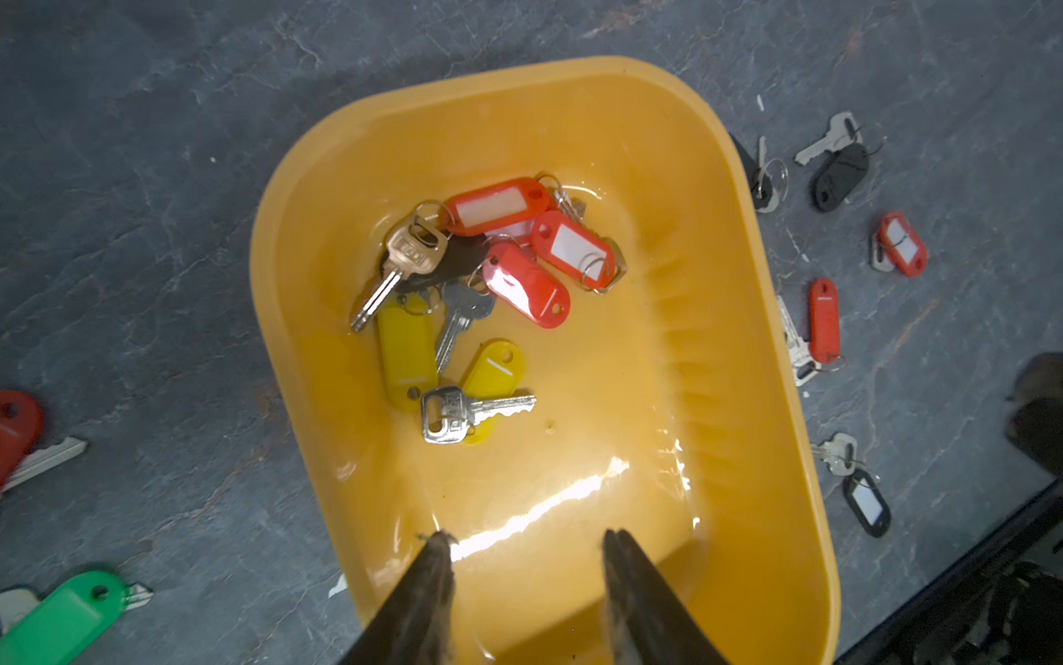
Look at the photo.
Operator: Planning a pinch grasp on the red-tagged key @ x=522, y=282: how wide is it?
Robot: 0.9 in
Operator: The yellow-tagged key @ x=404, y=331 width?
Robot: 0.9 in
Operator: Distance from the red-tagged key @ x=522, y=282 to the yellow-tagged key @ x=404, y=331?
Robot: 2.2 in
Operator: Estimate the actual length of the red-tagged key @ x=522, y=282.
Robot: 1.9 in
